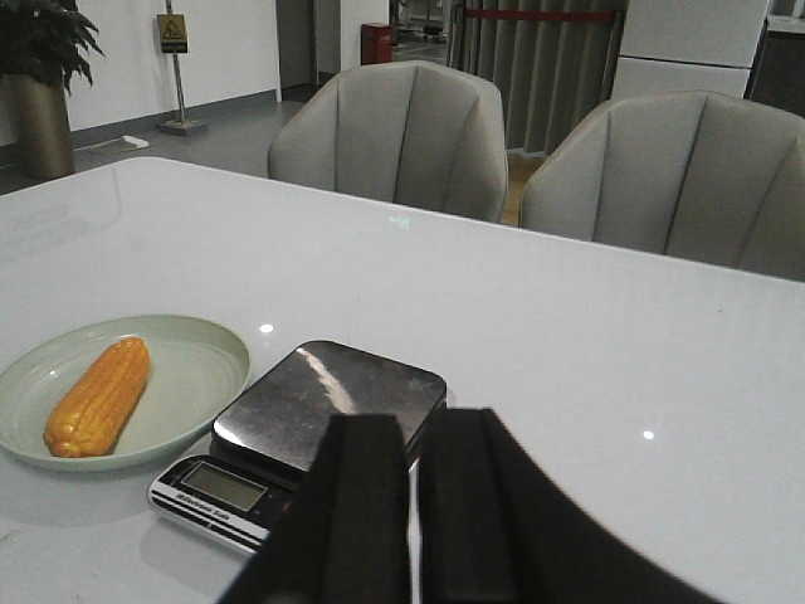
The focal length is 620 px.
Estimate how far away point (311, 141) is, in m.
1.24
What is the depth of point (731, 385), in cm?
56.8
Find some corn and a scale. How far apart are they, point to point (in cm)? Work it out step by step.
Corn: pixel (88, 420), depth ≈ 42.9 cm
Scale: pixel (228, 490), depth ≈ 40.1 cm
Offset across the image ≈ 11.0 cm
Depth offset = 42.9 − 40.1 = 2.8 cm
Total distance = √(offset across the image² + depth offset²) = √(11.0² + 2.8²) = 11.4 cm
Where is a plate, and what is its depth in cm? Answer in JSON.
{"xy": [199, 359], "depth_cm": 56.0}
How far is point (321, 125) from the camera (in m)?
1.24
